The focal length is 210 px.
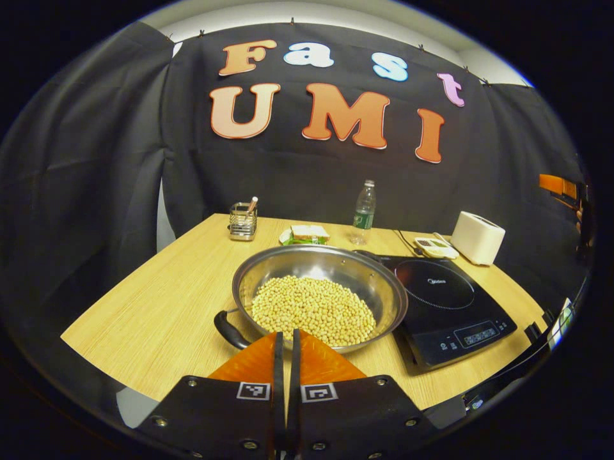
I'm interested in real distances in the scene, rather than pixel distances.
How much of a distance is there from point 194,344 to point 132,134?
2.903ft

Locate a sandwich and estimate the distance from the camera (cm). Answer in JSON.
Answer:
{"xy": [309, 234], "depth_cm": 57.4}

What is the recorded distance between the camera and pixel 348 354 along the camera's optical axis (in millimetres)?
236

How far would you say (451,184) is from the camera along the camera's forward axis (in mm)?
749

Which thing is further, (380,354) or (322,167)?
(322,167)

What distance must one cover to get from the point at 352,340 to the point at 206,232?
0.53 meters

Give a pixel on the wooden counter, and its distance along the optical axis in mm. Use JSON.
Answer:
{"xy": [157, 313], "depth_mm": 241}

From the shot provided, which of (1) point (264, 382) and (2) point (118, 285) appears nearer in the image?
(1) point (264, 382)

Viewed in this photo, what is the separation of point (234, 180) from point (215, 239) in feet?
1.40

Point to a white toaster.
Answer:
(478,239)

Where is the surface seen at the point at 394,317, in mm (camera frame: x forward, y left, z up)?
(244, -127, -138)

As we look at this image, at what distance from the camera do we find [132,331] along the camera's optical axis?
184 millimetres

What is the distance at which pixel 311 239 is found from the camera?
0.57 meters

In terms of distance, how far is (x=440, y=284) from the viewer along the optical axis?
14.35 inches

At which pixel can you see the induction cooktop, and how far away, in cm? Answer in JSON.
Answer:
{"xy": [445, 307], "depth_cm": 29.0}

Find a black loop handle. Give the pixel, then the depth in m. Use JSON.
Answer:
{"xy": [229, 329], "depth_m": 0.196}

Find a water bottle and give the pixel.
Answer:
[363,213]

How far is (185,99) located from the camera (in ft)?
2.11

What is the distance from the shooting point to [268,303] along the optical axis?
0.31 meters

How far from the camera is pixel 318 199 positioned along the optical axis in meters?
0.87

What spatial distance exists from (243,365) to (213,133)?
0.96 m

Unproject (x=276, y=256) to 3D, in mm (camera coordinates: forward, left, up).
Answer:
(369, 55, -55)
